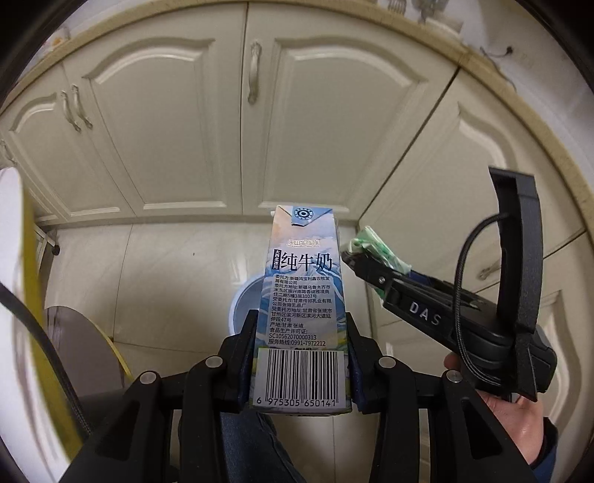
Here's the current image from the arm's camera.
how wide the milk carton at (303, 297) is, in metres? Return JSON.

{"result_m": 0.039}

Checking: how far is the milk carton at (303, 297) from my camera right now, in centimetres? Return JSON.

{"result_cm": 10.8}

